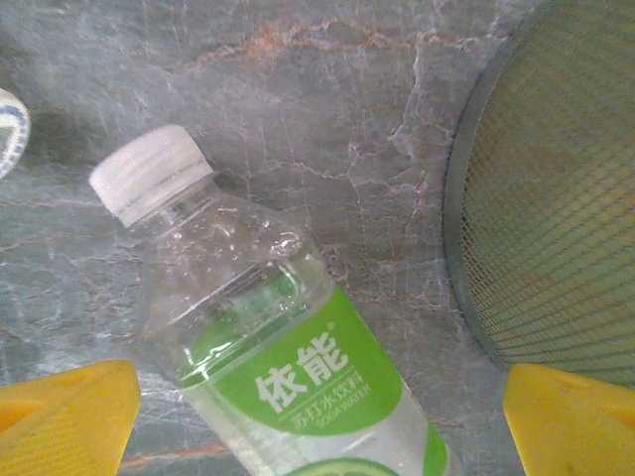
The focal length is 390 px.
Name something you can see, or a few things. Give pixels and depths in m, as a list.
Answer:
- green-label bottle (288, 367): 0.106 m
- bin (556, 198): 0.132 m

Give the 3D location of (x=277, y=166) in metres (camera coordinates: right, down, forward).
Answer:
(-0.018, -0.027, 0.154)

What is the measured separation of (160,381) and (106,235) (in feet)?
0.206

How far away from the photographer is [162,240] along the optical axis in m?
0.113

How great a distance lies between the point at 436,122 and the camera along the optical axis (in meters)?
0.163

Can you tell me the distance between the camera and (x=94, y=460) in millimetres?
77

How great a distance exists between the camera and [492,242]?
15.3cm

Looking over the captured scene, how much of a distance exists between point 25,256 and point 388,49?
160 mm

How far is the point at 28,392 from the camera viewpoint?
0.073 meters

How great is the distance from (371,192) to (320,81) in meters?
0.049

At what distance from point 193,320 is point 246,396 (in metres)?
0.025

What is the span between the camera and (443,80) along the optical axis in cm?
16.2

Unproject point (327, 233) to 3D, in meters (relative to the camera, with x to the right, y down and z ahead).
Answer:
(0.003, -0.001, 0.161)

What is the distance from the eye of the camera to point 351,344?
0.112 metres

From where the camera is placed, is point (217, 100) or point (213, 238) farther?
point (217, 100)

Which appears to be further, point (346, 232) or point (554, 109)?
point (346, 232)

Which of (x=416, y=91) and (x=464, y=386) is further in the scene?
(x=464, y=386)

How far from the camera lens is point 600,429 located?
0.064 meters
